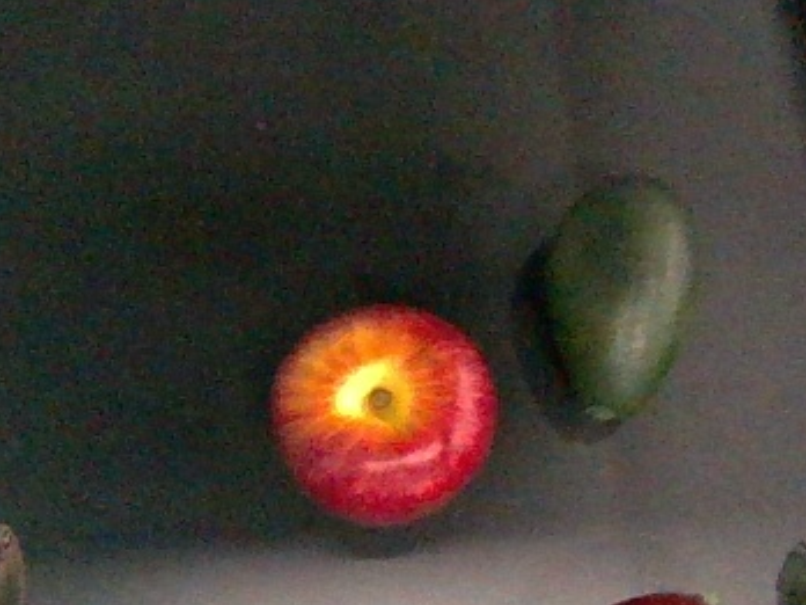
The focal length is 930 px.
In the real world, how wide is the apple near column 383, row 395?
A) 144 mm
B) 73 mm
B)
